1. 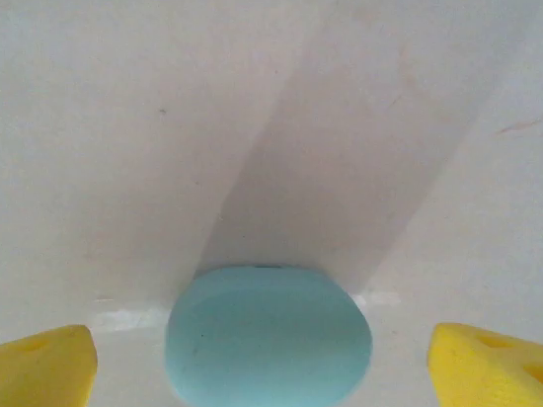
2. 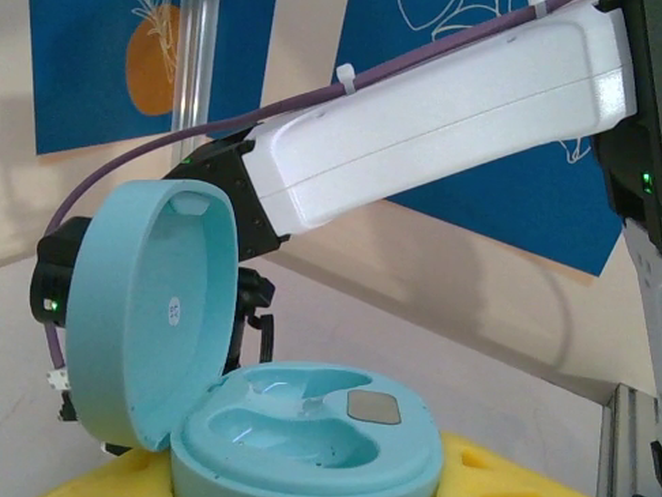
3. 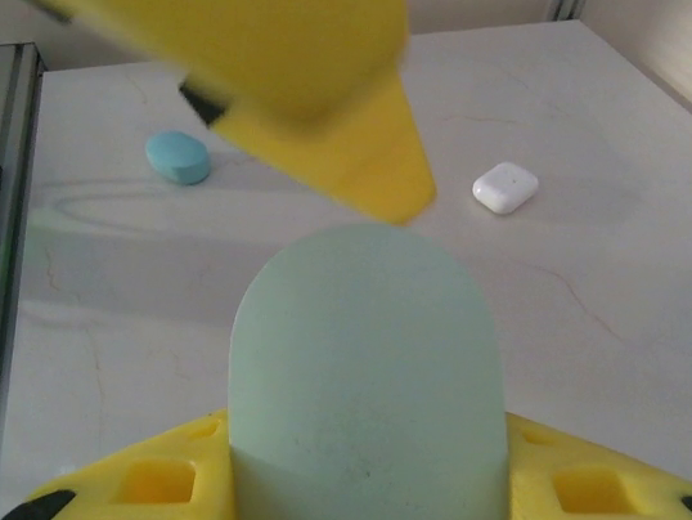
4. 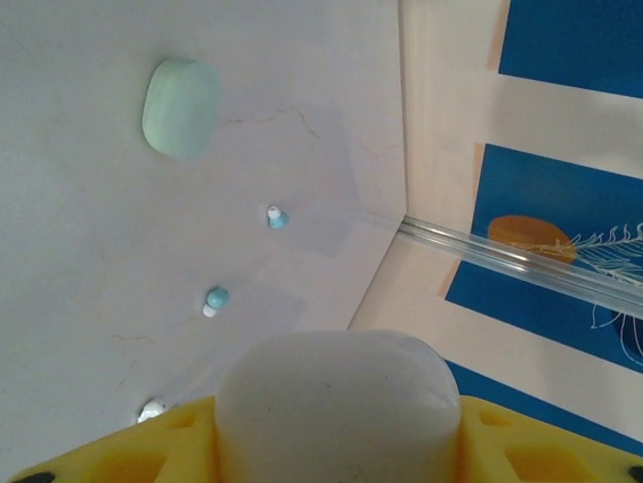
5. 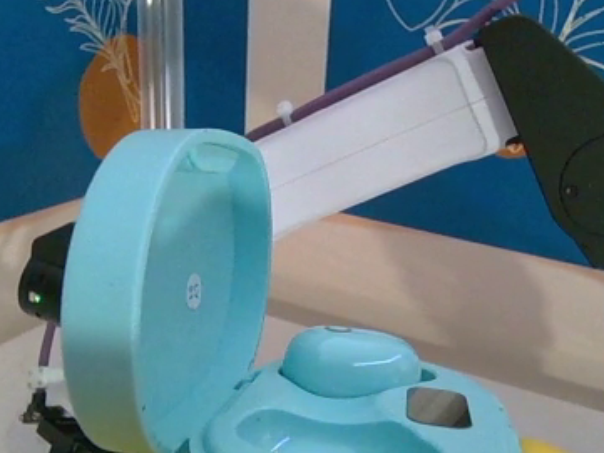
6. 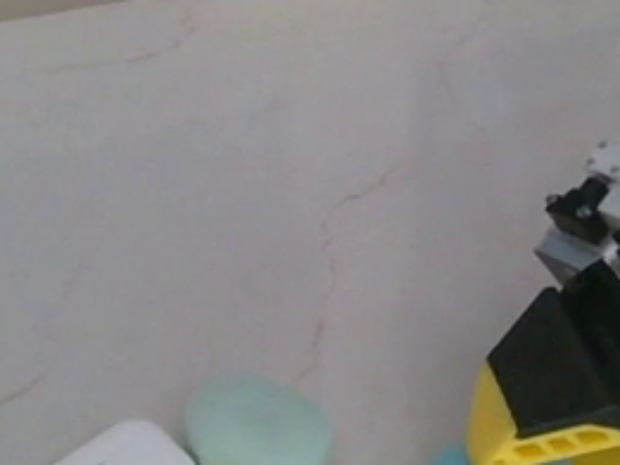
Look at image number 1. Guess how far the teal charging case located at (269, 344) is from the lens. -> approx. 4.1 inches
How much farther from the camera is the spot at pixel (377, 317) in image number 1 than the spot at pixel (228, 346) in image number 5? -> 1.5 inches
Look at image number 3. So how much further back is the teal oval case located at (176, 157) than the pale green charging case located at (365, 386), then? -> approx. 14.8 inches
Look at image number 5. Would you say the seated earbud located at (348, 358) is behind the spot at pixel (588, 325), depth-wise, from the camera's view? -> nope
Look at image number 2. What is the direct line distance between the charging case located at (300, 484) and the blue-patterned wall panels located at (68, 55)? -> approx. 28.8 inches
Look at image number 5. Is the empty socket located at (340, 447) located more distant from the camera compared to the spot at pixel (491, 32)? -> nope
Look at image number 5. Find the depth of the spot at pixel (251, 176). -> approx. 3.9 inches
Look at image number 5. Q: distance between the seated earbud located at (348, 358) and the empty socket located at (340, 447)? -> approx. 0.6 inches
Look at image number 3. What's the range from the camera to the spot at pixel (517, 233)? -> approx. 17.3 inches
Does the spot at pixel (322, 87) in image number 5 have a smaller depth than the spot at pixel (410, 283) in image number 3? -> nope
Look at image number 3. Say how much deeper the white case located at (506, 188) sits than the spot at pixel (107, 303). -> approx. 2.6 inches
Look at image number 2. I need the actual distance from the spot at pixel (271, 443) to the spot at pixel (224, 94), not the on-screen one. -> approx. 33.2 inches
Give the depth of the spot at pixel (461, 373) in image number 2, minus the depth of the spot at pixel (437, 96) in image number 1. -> 20.6 inches
